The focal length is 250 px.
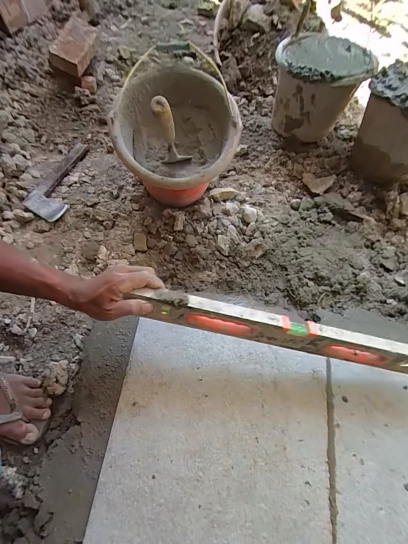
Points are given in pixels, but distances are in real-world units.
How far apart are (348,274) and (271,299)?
0.763 ft

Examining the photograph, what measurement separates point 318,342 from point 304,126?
73.2 centimetres

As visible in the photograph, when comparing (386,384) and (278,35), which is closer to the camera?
(386,384)

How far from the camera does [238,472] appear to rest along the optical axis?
1.295 ft

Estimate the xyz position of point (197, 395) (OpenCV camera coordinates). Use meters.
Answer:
(-0.015, 0.243, 0.450)

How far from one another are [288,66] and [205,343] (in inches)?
31.94

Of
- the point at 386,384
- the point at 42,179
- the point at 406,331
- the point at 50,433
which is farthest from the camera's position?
the point at 42,179

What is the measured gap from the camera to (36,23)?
3.433ft

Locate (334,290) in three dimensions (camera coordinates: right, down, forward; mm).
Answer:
(320, 55, 637)

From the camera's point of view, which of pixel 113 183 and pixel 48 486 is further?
pixel 113 183

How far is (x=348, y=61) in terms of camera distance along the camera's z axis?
0.79 metres

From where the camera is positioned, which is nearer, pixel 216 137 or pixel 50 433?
pixel 50 433

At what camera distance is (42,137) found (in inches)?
31.81

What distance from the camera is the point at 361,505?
1.294 ft

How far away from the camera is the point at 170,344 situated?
487 millimetres

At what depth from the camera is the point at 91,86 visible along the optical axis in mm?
916

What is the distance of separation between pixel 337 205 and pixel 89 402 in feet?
2.67

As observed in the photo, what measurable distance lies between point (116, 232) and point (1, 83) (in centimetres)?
72.5

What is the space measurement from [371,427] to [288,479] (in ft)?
0.63

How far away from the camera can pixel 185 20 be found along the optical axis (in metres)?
1.36

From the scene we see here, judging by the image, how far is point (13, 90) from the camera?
875mm

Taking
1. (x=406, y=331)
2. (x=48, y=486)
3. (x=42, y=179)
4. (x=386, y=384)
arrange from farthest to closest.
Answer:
(x=42, y=179) → (x=406, y=331) → (x=386, y=384) → (x=48, y=486)

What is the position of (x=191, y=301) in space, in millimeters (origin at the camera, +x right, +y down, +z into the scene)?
(-22, 52, 391)
